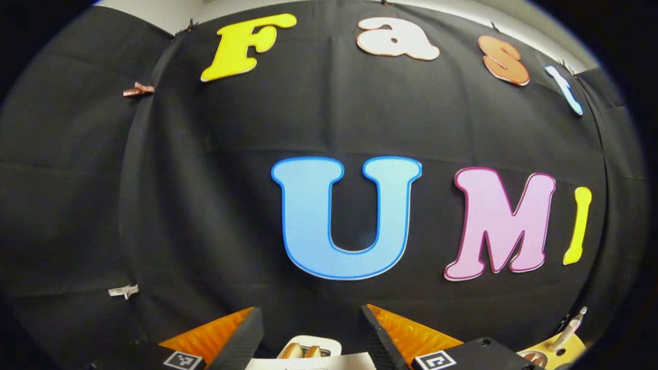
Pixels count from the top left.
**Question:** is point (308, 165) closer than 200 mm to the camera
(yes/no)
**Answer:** no

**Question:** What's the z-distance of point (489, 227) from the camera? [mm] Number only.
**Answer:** 416

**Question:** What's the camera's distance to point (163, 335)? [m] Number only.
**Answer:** 0.410

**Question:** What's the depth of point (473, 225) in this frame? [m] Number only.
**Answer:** 0.421

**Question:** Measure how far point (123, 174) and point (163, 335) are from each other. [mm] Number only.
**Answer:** 616

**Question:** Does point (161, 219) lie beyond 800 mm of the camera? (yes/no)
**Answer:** no

